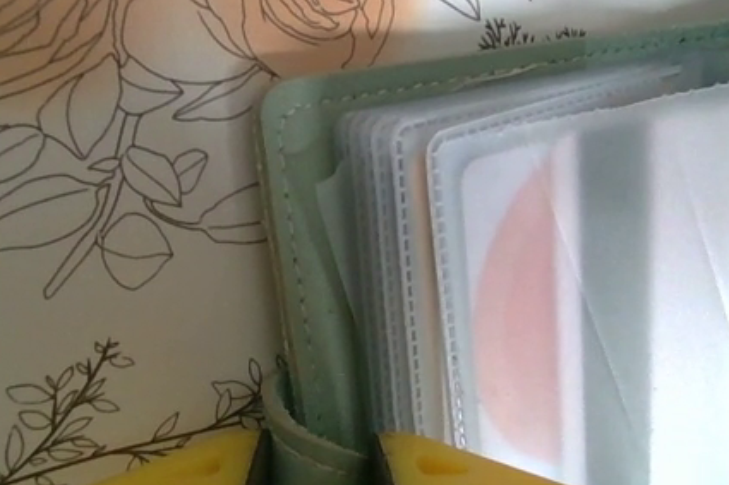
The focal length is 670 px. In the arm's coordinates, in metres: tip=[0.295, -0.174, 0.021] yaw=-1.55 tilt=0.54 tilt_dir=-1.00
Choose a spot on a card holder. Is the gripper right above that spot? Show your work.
Card holder: pixel (307, 233)
Going straight down, the gripper lands at: (322, 461)
Offset right in the image ≈ 0.000 m
Offset up in the image ≈ 0.032 m
Image right, in the arm's axes = (cos(yaw), sin(yaw)) = (cos(-1.55), sin(-1.55)) = (0.021, -1.000)
Image up, in the arm's axes = (-sin(yaw), cos(yaw)) = (1.000, 0.021)
Move = offset right · image right + offset up · image up = 0.000 · (0.021, -1.000) + 0.032 · (1.000, 0.021) = (0.032, 0.001) m
Goal = tip + move = (0.295, -0.174) + (0.032, 0.001) = (0.327, -0.173) m
Distance to move = √(0.032² + 0.001²) = 0.032 m
Lined up (within 0.02 m)? 0.032 ≥ 0.02, so no
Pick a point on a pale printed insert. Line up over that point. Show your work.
Pale printed insert: pixel (527, 302)
Going straight down, the gripper lands at: (322, 461)
Offset right in the image ≈ 0.028 m
Offset up in the image ≈ 0.021 m
Image right, in the arm's axes = (cos(yaw), sin(yaw)) = (cos(-1.55), sin(-1.55)) = (0.021, -1.000)
Image up, in the arm's axes = (-sin(yaw), cos(yaw)) = (1.000, 0.021)
Move = offset right · image right + offset up · image up = 0.028 · (0.021, -1.000) + 0.021 · (1.000, 0.021) = (0.022, -0.028) m
Goal = tip + move = (0.295, -0.174) + (0.022, -0.028) = (0.317, -0.202) m
Distance to move = √(0.022² + (-0.028)²) = 0.036 m
Lined up already (within 0.02 m)? 0.036 ≥ 0.02, so no
